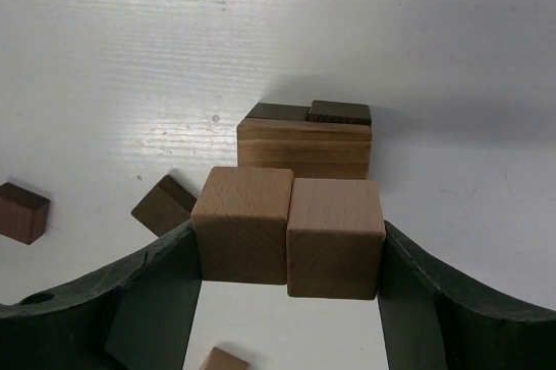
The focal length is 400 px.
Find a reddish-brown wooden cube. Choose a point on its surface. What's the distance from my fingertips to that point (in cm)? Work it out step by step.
Where the fingertips would meet: at (289, 228), depth ≈ 14.9 cm
Reddish-brown wooden cube: at (17, 211), depth ≈ 24.2 cm
Ahead = object depth − fingertip depth = 24.2 − 14.9 = 9.3 cm
Right of the fingertips ≈ -16.9 cm
Down from the fingertips ≈ 0.2 cm
Total distance = √(ahead² + right² + down²) = √(9.3² + (-16.9)² + 0.2²) = 19.3 cm
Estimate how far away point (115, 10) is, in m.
0.203
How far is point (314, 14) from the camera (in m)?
0.195
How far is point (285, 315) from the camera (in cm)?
27.3
